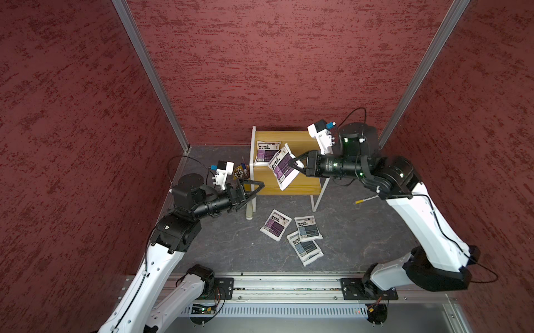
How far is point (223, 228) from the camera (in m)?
0.912
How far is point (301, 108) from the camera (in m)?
1.058
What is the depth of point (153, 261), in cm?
42.0
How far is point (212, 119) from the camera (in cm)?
111.9
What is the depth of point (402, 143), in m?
1.063
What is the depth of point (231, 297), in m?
0.734
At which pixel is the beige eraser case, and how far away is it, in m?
(249, 207), 0.928 m
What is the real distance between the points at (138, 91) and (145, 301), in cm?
78.4
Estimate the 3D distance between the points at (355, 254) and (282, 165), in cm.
55.6
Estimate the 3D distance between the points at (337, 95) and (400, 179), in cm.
73.0
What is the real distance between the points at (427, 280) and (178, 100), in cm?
116.7
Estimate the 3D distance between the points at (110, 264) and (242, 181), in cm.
59.0
